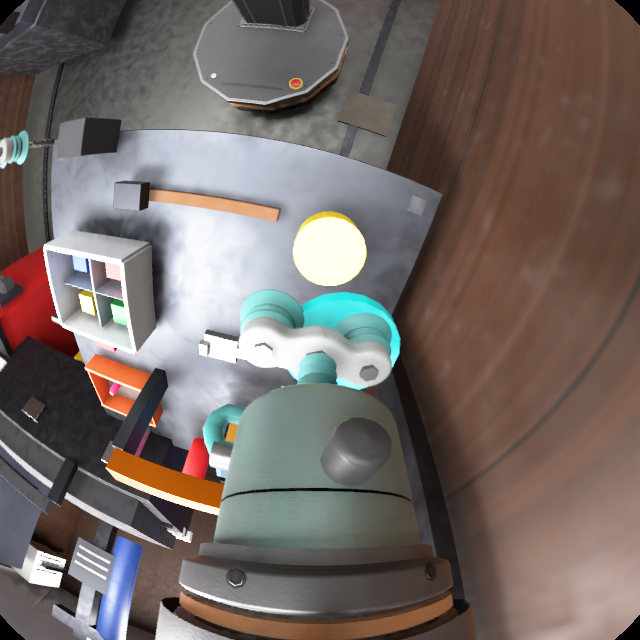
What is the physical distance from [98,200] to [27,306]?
1.118 m

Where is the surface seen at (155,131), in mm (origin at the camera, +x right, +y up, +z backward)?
(-258, 296, -278)

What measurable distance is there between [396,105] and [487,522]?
1.338 meters

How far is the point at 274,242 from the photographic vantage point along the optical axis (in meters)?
0.390

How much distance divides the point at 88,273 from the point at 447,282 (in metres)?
0.708

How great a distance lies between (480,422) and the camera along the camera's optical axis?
0.257m

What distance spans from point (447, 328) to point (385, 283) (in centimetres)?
12.7

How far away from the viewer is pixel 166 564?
1572 millimetres

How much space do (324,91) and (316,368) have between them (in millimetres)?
1124

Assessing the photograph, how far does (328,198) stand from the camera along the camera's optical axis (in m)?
0.354

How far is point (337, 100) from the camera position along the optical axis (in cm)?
84.2

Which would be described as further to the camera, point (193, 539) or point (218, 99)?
point (193, 539)

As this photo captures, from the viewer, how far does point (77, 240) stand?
31.6 cm

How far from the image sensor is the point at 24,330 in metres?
0.702

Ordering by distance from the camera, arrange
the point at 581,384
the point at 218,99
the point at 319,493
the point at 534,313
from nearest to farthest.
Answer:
the point at 319,493
the point at 581,384
the point at 534,313
the point at 218,99

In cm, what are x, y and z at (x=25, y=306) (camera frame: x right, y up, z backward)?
(-144.7, 6.6, -69.4)

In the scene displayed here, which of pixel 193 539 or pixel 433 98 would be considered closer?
pixel 433 98

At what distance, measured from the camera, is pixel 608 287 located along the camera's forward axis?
0.124 meters

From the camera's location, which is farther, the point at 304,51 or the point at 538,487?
the point at 304,51

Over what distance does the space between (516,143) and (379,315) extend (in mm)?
372

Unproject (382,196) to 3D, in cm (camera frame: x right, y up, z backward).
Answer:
(9.2, 18.2, -35.0)

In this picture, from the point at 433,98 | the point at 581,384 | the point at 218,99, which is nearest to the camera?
the point at 581,384

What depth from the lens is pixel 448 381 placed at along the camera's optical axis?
343 millimetres
